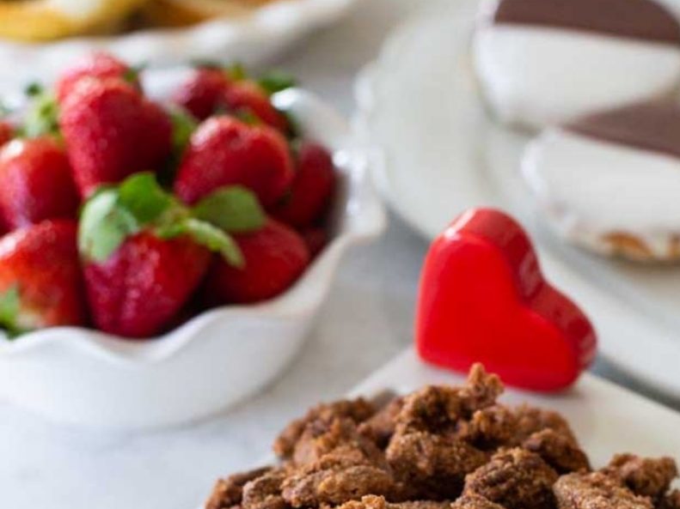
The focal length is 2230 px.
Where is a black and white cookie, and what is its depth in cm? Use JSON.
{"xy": [649, 182], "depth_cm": 64.4}
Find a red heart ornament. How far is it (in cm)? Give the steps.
Location: (499, 306)
Edge pixels: (433, 243), (572, 382)
Size in pixels = sqrt((572 - 433)^2 + (382 - 243)^2) = 197 px
Actual size ≈ 4.9 cm
Depth = focal length * actual size / size in pixels = 2230 * 4.9 / 197 = 55.5 cm
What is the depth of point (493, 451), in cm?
50.1
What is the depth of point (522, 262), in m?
0.553
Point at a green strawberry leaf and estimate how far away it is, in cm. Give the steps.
Location: (205, 238)
Edge pixels: (160, 226), (244, 257)
Size in pixels = sqrt((244 - 160)^2 + (257 - 226)^2) = 90 px
Actual size ≈ 2.2 cm
Depth = focal length * actual size / size in pixels = 2230 * 2.2 / 90 = 54.5 cm
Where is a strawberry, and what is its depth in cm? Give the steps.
Location: (151, 252)
Edge pixels: (89, 299), (243, 189)
Size in pixels = sqrt((243 - 89)^2 + (299 - 189)^2) = 189 px
Actual size ≈ 4.7 cm
Depth = focal length * actual size / size in pixels = 2230 * 4.7 / 189 = 55.5 cm
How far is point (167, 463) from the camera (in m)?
0.574
